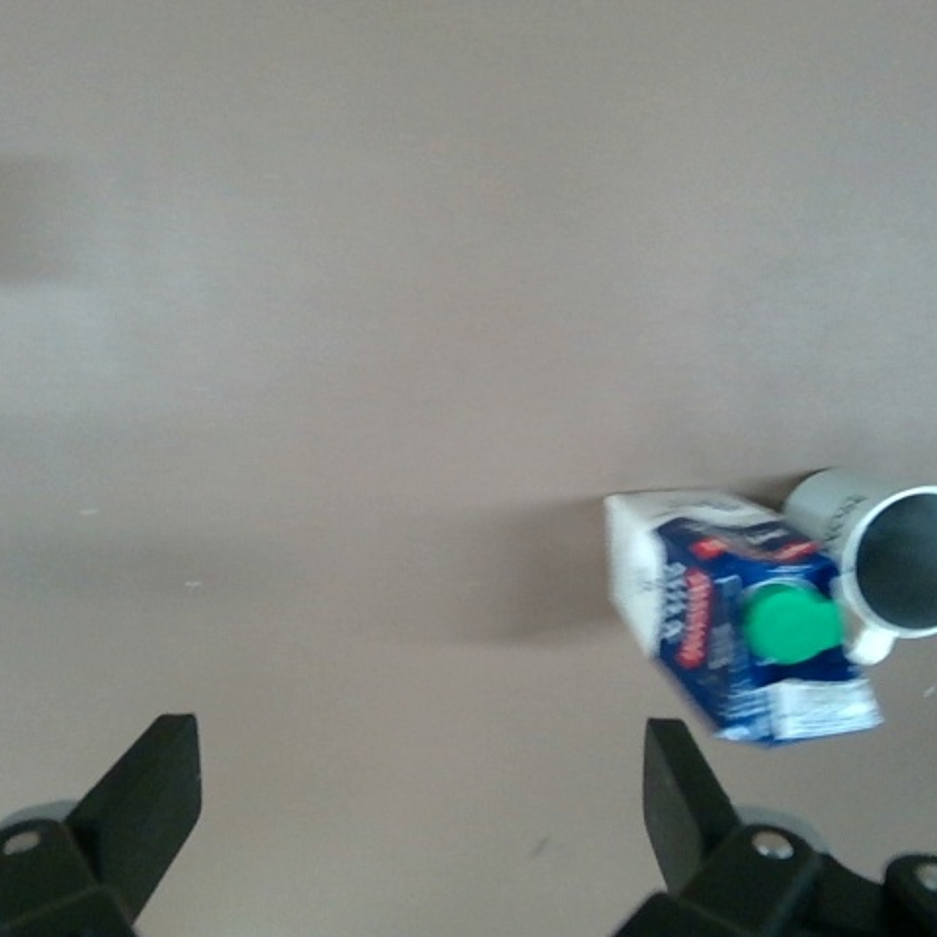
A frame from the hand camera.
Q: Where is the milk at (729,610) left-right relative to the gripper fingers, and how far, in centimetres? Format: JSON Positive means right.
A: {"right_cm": 11.7}
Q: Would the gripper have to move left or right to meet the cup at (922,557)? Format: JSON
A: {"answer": "right"}
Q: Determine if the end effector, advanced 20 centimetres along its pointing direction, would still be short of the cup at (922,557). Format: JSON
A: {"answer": true}
